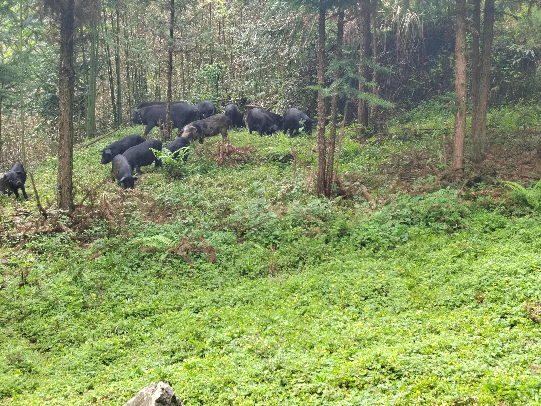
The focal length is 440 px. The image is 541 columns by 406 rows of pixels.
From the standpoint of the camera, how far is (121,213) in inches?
342

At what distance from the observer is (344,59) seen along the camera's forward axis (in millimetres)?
8742

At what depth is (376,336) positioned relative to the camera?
4570 mm

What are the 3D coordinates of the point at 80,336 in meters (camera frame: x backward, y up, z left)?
(-5.31, -1.61, 2.29)

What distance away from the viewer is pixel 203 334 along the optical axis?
16.8 feet

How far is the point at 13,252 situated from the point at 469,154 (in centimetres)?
979

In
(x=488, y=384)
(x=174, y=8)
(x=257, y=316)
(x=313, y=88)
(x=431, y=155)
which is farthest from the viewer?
(x=174, y=8)

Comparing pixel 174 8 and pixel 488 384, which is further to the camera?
pixel 174 8

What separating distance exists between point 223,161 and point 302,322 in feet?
27.3

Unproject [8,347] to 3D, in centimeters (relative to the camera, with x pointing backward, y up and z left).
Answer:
(-499, -164, 297)

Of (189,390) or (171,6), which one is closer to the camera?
(189,390)

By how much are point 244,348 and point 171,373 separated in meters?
0.78

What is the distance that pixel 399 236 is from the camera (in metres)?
7.25

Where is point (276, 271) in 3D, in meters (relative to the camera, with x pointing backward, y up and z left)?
(-6.90, -1.07, -0.09)

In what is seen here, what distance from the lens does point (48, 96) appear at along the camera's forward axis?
1973 centimetres

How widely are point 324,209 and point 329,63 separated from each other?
3.04 metres

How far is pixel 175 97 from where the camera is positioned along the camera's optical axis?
22.6m

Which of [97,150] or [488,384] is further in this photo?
[97,150]

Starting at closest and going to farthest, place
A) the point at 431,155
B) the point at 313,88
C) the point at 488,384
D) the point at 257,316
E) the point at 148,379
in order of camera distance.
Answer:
1. the point at 488,384
2. the point at 148,379
3. the point at 257,316
4. the point at 313,88
5. the point at 431,155

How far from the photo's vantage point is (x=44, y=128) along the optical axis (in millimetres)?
19422

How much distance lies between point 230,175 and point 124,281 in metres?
5.64

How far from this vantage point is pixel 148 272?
22.6ft

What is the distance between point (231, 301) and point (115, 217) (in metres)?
3.83
